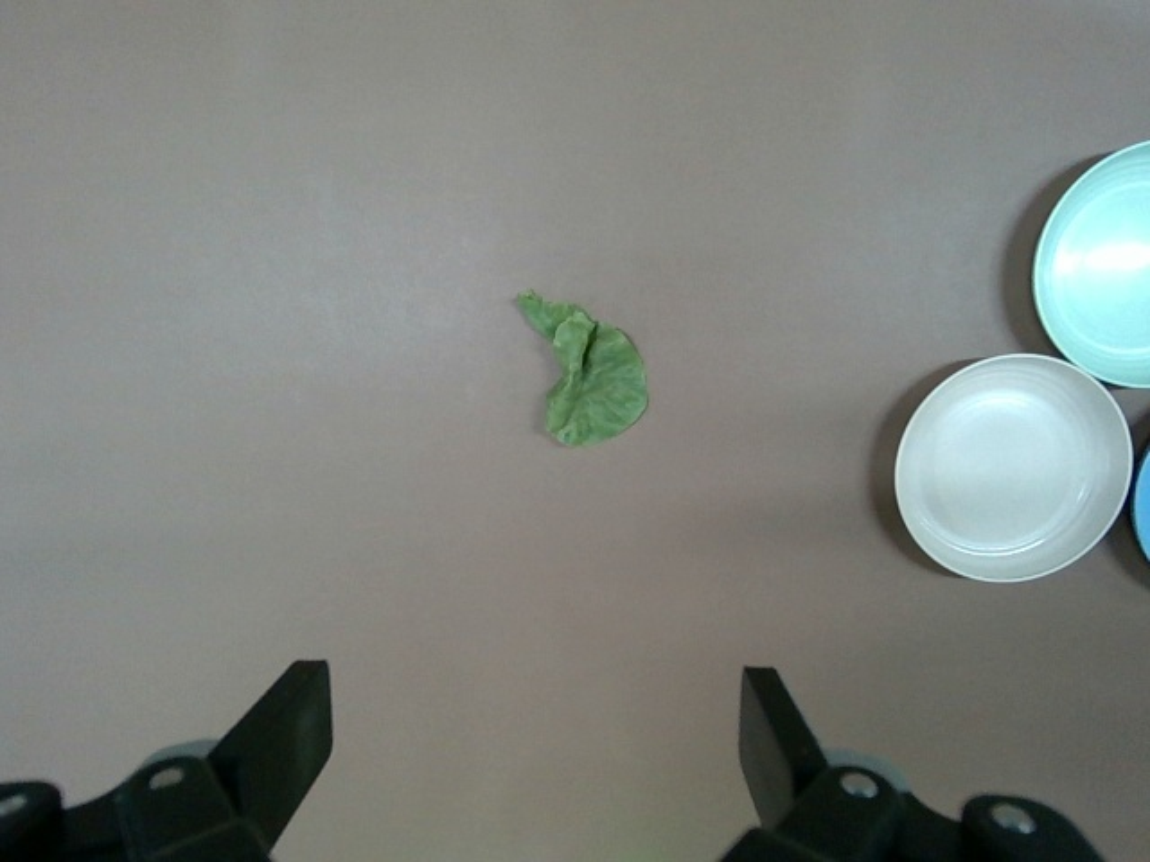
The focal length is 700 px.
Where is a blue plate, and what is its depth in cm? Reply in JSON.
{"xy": [1091, 259], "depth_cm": 57.7}
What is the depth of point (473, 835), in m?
0.69
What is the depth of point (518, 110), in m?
0.59
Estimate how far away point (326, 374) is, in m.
0.62
